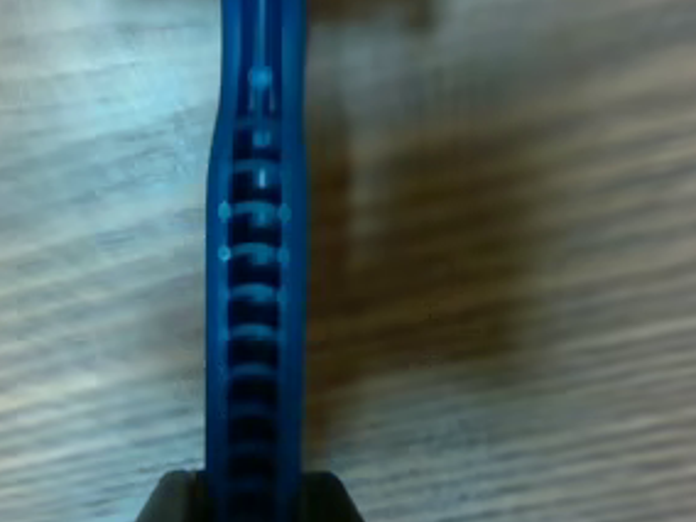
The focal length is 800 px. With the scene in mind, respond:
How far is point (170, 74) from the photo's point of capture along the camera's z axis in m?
0.102

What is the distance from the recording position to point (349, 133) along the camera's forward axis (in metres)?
0.106

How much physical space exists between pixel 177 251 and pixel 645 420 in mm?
69

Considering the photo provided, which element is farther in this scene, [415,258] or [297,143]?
[415,258]

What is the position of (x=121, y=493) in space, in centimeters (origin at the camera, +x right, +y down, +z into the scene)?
(-3.4, 3.5, 11.6)

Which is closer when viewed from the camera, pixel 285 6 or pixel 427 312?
pixel 285 6

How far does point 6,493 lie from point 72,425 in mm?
16

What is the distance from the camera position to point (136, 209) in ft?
0.349

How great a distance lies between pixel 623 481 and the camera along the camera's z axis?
0.391 ft

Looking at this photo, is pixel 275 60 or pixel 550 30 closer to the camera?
pixel 275 60

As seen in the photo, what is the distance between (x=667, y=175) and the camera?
10.9 centimetres

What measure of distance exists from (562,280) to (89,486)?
74mm

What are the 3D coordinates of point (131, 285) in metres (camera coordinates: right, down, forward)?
(-0.030, 0.003, 0.109)

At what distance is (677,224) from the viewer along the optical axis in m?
0.111

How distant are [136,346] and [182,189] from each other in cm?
2.4

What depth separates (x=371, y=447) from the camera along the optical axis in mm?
116

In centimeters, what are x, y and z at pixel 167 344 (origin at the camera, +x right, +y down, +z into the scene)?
(-2.6, 1.2, 11.1)

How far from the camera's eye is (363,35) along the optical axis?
0.337 ft

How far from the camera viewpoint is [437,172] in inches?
4.23

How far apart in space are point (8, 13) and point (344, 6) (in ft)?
0.145
